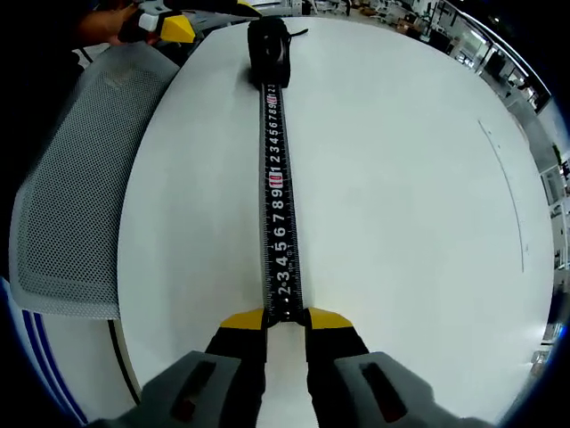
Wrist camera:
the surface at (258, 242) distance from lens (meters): 0.142
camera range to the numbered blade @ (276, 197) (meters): 0.131
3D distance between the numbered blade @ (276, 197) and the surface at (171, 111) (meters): 0.214
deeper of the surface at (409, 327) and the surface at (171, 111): surface at (171, 111)
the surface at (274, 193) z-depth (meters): 0.131
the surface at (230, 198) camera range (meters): 0.153
